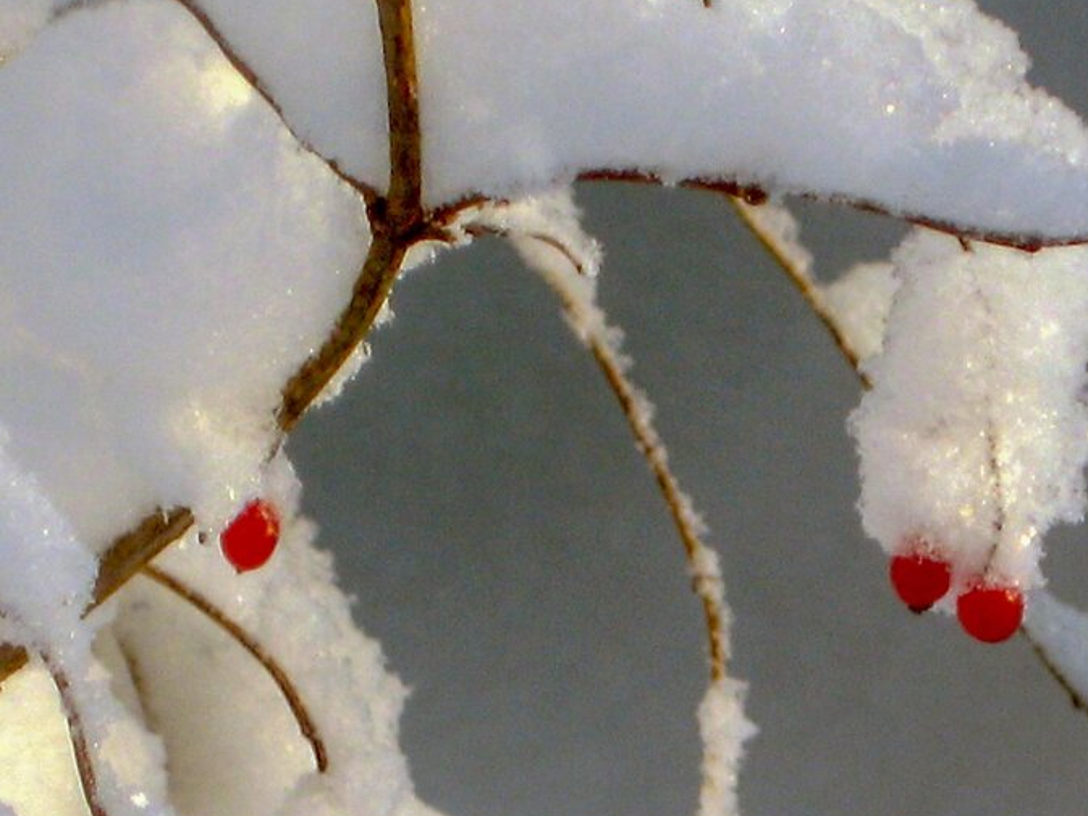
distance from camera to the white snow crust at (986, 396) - 245 millimeters
